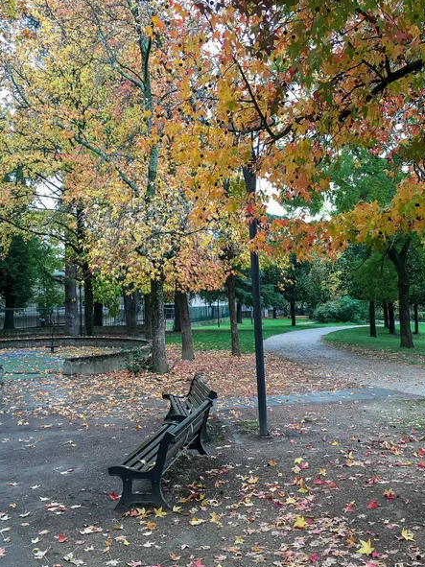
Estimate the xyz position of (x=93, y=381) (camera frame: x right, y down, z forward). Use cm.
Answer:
(-283, 233, 1304)

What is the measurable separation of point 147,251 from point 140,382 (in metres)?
2.97

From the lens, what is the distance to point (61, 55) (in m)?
15.0

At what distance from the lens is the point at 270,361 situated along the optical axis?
18040 millimetres

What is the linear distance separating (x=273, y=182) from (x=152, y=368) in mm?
9227

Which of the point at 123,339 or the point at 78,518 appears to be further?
the point at 123,339

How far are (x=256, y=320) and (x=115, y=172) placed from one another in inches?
346

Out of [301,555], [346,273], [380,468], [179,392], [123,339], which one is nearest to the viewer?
[301,555]

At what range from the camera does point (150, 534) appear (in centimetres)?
428

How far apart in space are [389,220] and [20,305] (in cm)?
3642

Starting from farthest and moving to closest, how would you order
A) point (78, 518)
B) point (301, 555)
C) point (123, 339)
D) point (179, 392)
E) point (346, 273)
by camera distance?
point (346, 273), point (123, 339), point (179, 392), point (78, 518), point (301, 555)

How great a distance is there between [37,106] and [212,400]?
11.4 meters

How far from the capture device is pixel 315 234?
5709mm

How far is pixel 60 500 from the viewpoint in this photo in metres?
5.10

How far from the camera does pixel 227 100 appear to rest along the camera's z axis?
4583 mm

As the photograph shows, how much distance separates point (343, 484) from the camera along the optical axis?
5.28 meters

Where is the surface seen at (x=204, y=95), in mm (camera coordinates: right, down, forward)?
(-101, -2468, 7186)

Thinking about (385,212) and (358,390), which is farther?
(358,390)

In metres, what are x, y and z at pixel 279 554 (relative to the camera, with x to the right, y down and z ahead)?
(0.48, 1.91, 3.87)

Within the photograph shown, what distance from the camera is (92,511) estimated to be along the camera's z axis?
4806 mm

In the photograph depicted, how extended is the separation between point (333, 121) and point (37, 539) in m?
4.14

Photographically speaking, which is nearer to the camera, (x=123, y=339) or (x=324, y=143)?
(x=324, y=143)

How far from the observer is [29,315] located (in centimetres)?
3822
